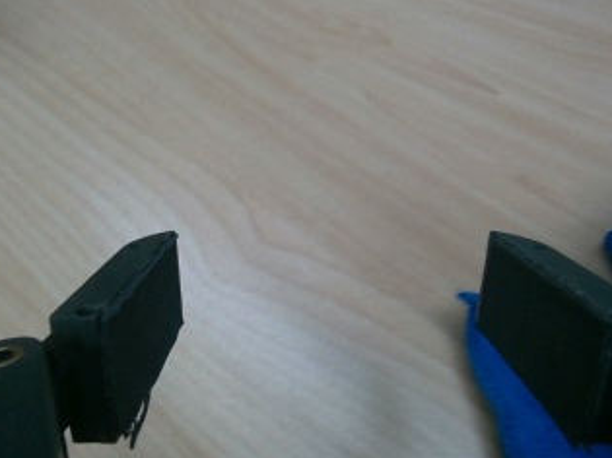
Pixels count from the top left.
Question: I'd like the distance from the camera to pixel 10,78. Report lengths in millimetres. Use a full sentence.
Answer: Measured from the camera, pixel 10,78 is 234 mm away.

Question: I'd like the distance from the camera to pixel 362,435. Report lengths in millimetres. Use a full sentence.
Answer: Measured from the camera, pixel 362,435 is 142 mm away.

Question: I'd like the distance from the camera to pixel 61,383. Report lengths in millimetres. Use a full sentence.
Answer: Measured from the camera, pixel 61,383 is 65 mm away.

Question: I'd like the distance from the camera to pixel 424,336. Report lengths in millimetres. Use a full sentence.
Answer: Measured from the camera, pixel 424,336 is 161 mm away.

Question: I'd like the distance from the camera to pixel 511,222. Report lengths in millimetres. Use a full sentence.
Answer: Measured from the camera, pixel 511,222 is 193 mm away.

Question: I'd like the distance from the camera to pixel 311,255. Report lengths in millimetres. Use a full sentence.
Answer: Measured from the camera, pixel 311,255 is 179 mm away.

Question: Distance of pixel 111,290 from the lens? Report lengths in millimetres. Use a full sentence.
Answer: The camera sees pixel 111,290 at a depth of 71 mm.

Question: In the actual world, pixel 61,383 is how far from pixel 424,336? Report lengths in millimetres. Use a full sentence.
Answer: Pixel 61,383 and pixel 424,336 sit about 129 mm from each other.

